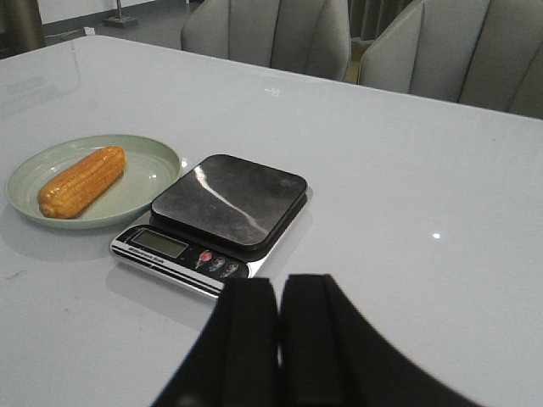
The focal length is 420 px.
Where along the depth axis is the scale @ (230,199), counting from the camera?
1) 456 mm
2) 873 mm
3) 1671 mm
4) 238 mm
1
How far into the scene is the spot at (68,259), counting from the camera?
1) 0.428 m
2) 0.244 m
1
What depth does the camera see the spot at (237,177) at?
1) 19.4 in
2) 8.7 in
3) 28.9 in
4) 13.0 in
1
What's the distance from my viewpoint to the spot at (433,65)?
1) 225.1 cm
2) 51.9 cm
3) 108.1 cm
3
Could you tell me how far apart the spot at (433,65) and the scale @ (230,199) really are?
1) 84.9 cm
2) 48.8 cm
1
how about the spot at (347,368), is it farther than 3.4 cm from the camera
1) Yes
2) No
1
